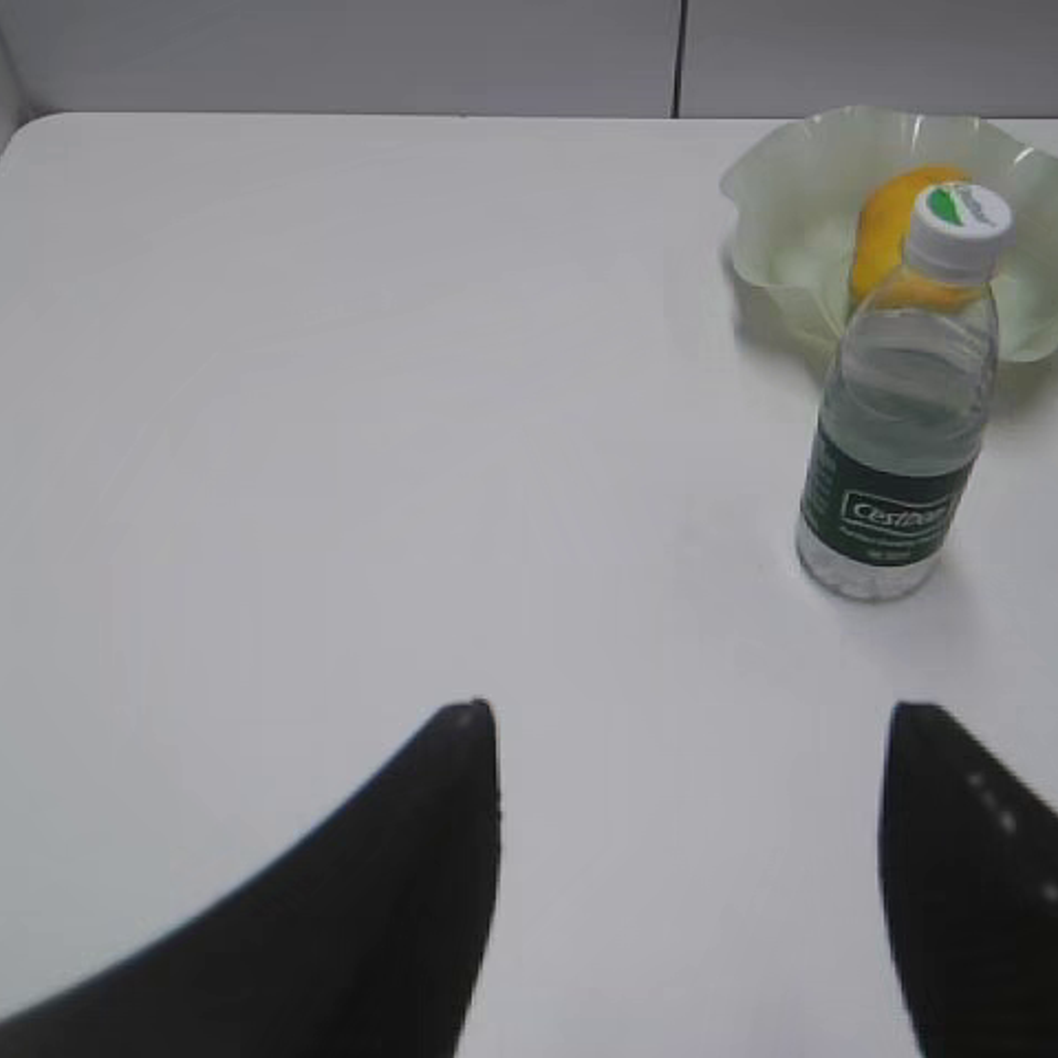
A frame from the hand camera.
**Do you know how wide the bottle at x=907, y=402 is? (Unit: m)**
0.055 m.

